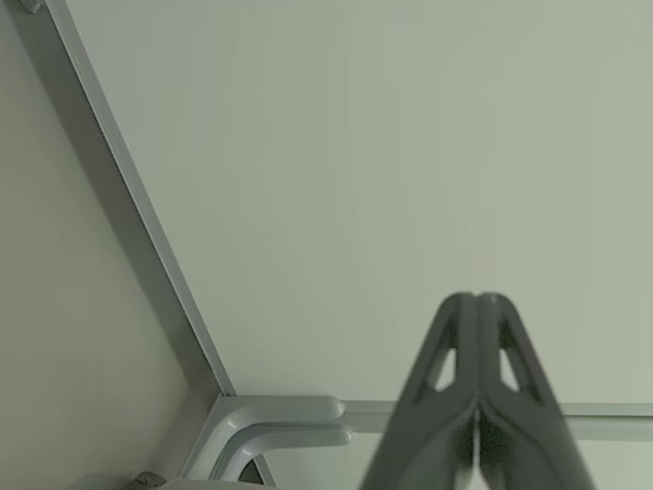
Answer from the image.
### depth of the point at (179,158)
73.4 cm.

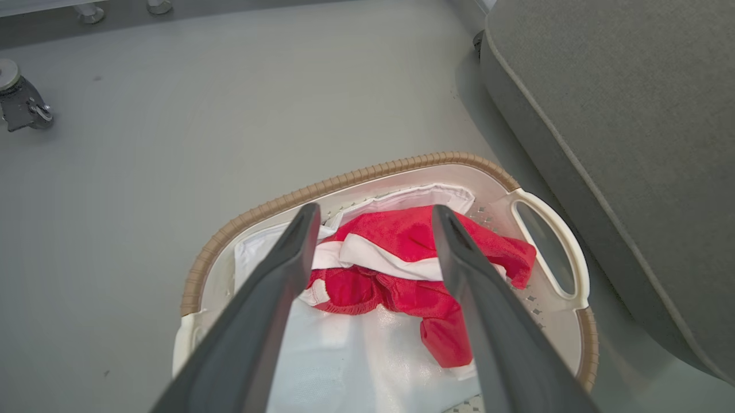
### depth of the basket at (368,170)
26.7 cm.

